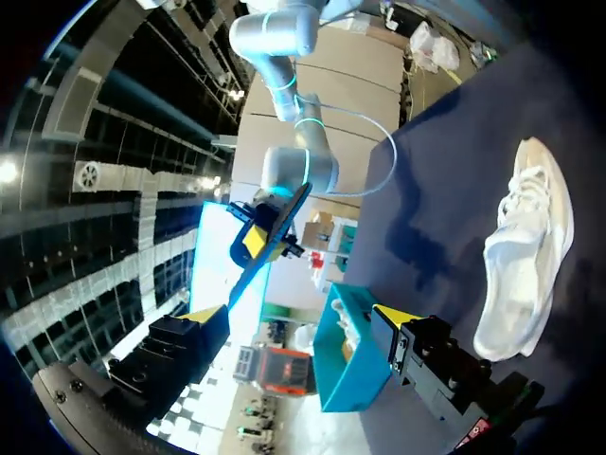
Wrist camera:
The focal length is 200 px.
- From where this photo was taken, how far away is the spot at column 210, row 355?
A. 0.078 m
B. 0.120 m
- A
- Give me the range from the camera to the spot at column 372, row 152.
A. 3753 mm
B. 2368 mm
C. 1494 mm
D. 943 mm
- D
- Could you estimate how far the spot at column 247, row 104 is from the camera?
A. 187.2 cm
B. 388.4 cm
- A
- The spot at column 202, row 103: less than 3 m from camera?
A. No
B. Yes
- A
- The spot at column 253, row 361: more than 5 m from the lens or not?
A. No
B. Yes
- A
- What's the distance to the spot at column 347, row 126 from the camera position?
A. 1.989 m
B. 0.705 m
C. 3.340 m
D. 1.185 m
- A
